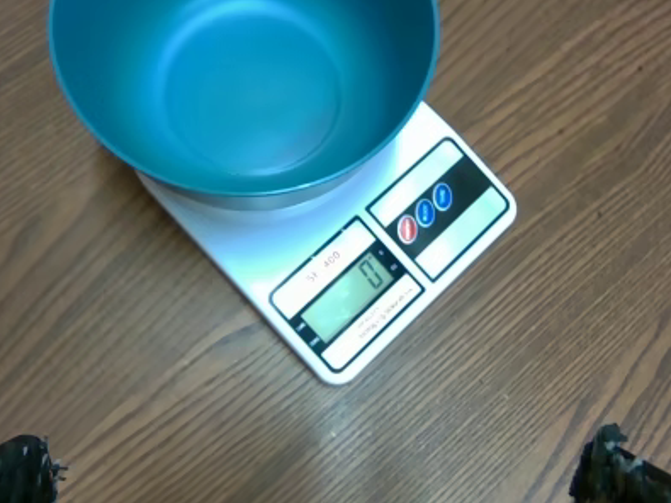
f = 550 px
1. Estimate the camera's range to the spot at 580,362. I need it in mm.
314 millimetres.
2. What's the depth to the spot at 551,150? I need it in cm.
35.1 centimetres.
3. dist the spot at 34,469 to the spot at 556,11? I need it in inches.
16.0 inches.
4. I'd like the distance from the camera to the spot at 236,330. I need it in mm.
302 millimetres.
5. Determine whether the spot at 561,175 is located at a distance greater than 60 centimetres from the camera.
No.
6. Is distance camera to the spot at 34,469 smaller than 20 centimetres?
Yes.
